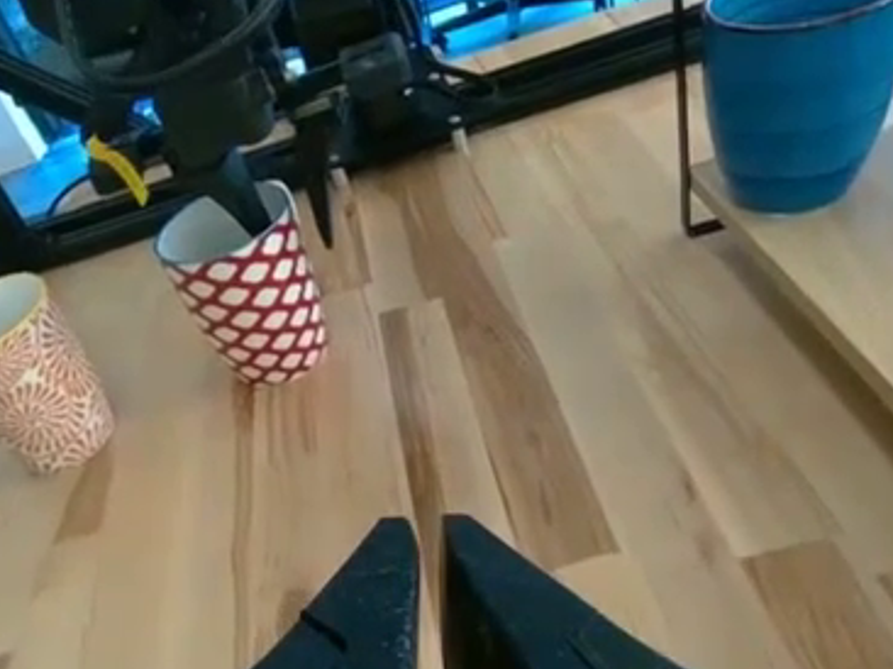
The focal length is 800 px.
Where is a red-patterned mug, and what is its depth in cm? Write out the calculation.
Position in the image: (237, 274)
Endpoints: (187, 306), (309, 271)
Span in the image = sqrt((309 - 187)**2 + (306 - 271)**2) = 127 px
Actual span ~ 7.4 cm
Depth = focal length * actual span / span in the image = 800 * 7.4 / 127 = 46.6 cm
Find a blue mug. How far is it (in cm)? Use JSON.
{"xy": [803, 30], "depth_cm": 33.9}
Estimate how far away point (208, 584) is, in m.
0.409
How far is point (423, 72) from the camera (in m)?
0.700
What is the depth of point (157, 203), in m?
0.745
